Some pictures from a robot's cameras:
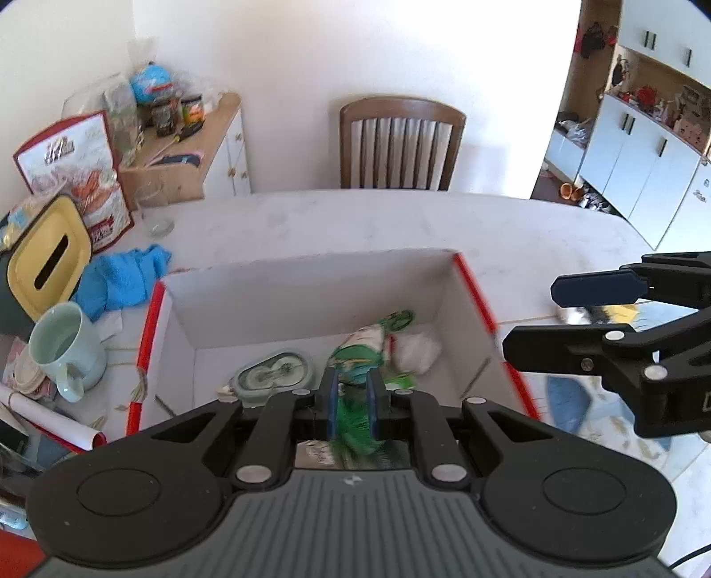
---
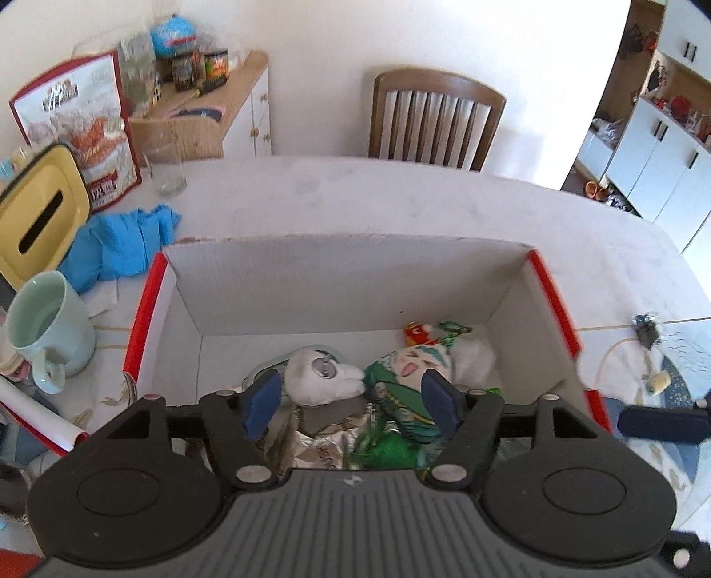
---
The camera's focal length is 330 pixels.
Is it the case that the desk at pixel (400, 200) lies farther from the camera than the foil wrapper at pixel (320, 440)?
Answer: Yes.
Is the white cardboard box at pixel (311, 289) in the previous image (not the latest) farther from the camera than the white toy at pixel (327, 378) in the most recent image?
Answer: Yes.
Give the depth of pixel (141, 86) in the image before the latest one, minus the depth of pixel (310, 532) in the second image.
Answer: 65.7 cm.
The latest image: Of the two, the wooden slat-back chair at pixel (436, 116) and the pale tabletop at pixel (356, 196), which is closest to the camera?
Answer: The pale tabletop.
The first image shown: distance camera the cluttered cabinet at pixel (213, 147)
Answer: 67.3 cm.
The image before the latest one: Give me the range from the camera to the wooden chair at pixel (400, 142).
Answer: 112.4 cm.
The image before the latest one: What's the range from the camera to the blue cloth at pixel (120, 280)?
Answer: 35.8 cm.
